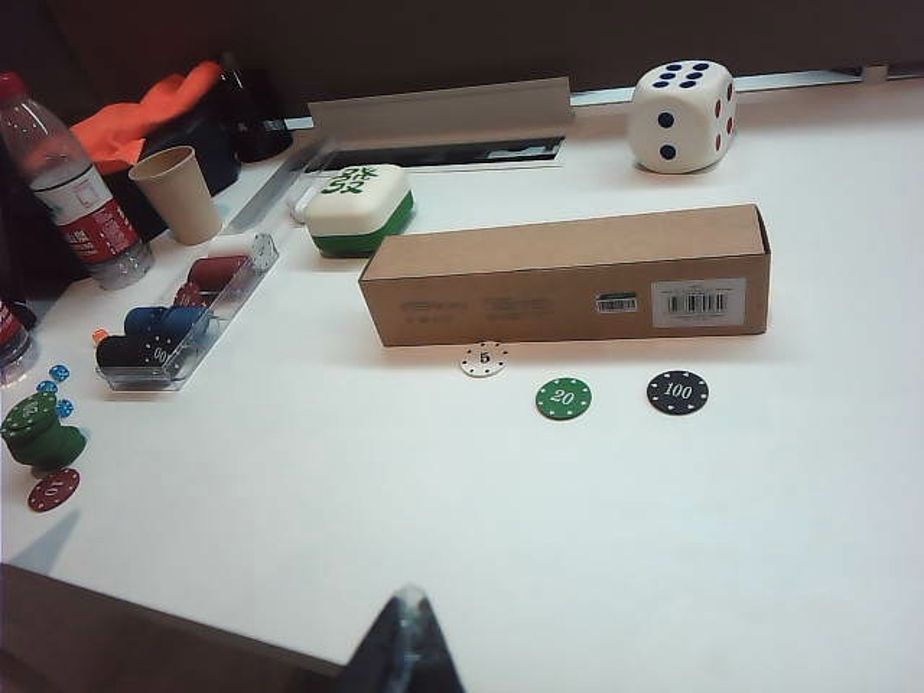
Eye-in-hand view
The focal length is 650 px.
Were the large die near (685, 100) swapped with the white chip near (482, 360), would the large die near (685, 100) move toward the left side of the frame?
yes
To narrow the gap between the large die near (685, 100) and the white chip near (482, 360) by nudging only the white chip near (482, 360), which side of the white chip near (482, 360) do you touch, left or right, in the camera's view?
left
